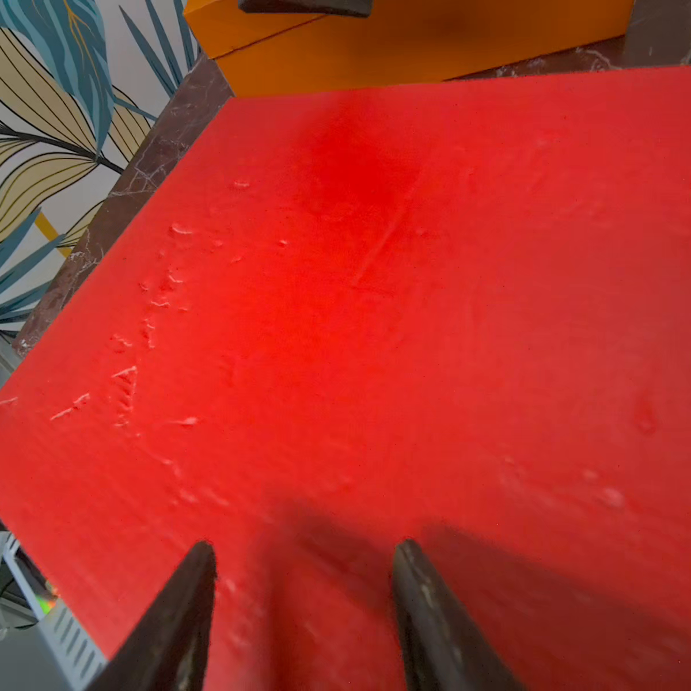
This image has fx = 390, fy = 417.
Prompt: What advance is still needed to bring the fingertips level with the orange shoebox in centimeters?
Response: 32.9 cm ahead.

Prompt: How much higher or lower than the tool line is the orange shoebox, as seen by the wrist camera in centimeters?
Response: You need 15.2 cm up.

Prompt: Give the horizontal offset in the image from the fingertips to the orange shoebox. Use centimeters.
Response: Roughly 9.5 cm to the right.

